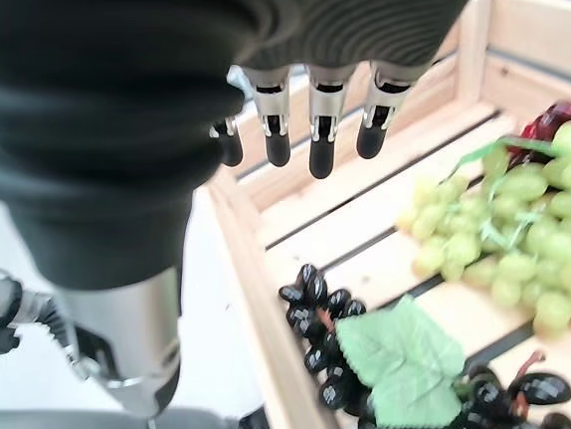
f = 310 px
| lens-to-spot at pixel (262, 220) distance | 43 centimeters |
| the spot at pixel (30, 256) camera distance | 7 centimeters |
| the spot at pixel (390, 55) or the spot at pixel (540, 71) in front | The spot at pixel (390, 55) |
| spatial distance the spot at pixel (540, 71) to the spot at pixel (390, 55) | 35 centimeters |
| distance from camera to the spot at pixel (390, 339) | 21 centimeters |
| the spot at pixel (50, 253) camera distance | 7 centimeters |
